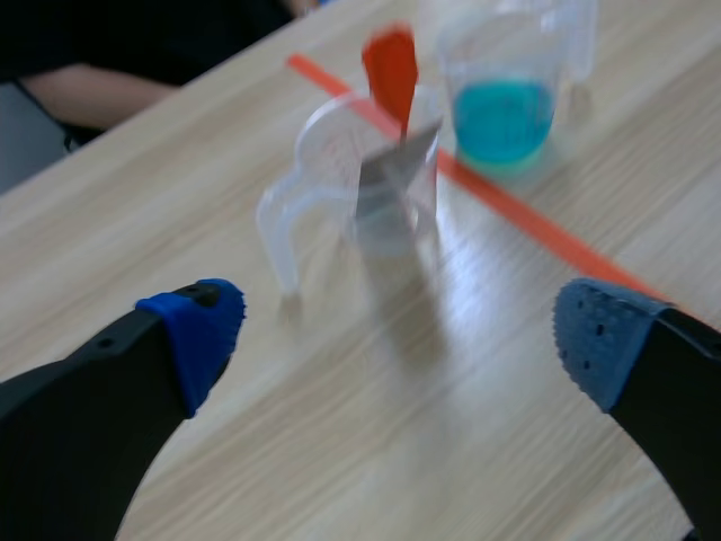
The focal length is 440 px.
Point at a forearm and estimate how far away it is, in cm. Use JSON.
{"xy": [86, 96], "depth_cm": 60.7}
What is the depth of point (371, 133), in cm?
32.6
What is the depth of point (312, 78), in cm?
48.2
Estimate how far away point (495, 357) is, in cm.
27.9
